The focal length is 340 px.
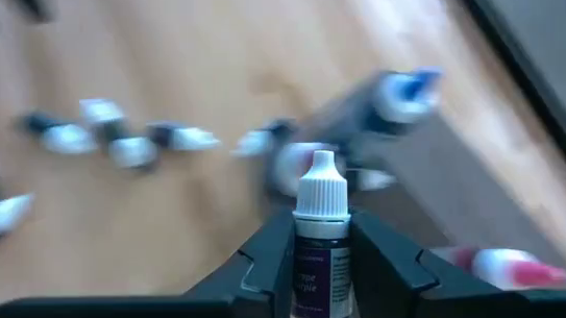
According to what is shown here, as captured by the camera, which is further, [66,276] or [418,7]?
[418,7]

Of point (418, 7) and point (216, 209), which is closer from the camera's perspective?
point (216, 209)

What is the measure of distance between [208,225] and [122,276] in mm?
68

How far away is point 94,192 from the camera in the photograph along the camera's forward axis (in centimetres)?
25.3

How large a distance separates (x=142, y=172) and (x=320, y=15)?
0.733 feet

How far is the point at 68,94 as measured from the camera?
0.27 meters

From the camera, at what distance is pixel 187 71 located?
11.60 inches

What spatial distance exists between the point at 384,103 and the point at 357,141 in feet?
0.16

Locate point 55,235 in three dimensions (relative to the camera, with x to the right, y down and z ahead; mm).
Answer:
(-159, 53, 239)

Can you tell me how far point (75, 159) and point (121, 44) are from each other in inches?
4.10

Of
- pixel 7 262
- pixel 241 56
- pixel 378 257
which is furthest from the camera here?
pixel 241 56

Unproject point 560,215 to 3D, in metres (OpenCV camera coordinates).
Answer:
(0.274, 0.055, 0.320)

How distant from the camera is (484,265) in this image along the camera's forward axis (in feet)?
0.63

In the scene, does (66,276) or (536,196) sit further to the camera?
(536,196)

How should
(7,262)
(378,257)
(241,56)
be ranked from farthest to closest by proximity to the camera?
(241,56), (7,262), (378,257)

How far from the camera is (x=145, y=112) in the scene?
27.8 centimetres

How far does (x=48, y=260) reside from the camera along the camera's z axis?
234mm

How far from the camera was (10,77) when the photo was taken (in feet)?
0.88

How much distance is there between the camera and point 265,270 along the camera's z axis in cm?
6.5

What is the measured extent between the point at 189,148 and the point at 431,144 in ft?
0.72

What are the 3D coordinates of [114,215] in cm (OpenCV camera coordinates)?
(-12.3, 4.1, 25.0)

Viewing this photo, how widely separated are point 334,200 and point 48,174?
24.2cm

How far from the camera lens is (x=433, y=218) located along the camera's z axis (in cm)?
29.2
